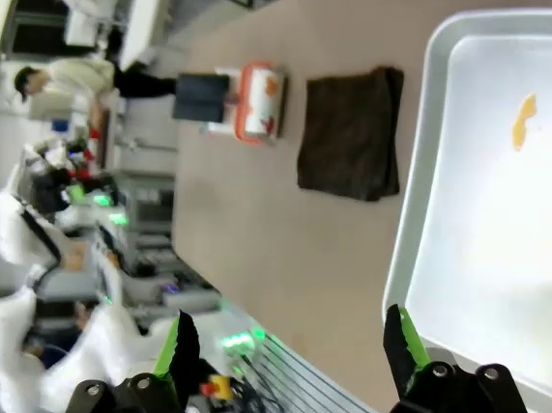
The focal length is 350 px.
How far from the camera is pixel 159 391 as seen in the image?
0.292 ft

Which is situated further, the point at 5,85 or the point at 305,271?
the point at 5,85

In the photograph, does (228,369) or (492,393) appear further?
(228,369)

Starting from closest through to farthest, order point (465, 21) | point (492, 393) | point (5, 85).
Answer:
point (492, 393) < point (465, 21) < point (5, 85)

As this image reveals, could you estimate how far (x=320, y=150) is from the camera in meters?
0.481

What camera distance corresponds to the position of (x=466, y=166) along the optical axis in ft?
1.046

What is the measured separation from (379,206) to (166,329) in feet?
1.957

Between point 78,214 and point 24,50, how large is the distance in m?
4.317

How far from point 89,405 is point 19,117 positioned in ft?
19.332

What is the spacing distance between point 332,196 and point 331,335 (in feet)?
0.643

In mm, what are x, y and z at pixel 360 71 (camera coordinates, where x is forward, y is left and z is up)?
(438, -111, 179)

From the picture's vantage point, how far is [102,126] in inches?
80.31

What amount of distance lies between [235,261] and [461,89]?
515mm

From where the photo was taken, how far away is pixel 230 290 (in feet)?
2.325

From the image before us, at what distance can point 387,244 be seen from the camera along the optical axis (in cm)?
40.3

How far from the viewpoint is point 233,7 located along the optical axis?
7.841 feet

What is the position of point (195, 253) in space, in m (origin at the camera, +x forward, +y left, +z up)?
(0.856, 0.199, -0.115)

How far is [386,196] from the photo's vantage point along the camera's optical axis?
0.406m

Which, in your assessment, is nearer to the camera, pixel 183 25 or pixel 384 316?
pixel 384 316

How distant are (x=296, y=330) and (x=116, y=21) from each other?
4.200m

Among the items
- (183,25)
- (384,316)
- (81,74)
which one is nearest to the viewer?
(384,316)

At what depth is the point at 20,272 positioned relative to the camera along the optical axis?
14.710 ft

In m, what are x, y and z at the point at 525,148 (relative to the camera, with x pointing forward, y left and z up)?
(0.267, -0.230, 0.055)
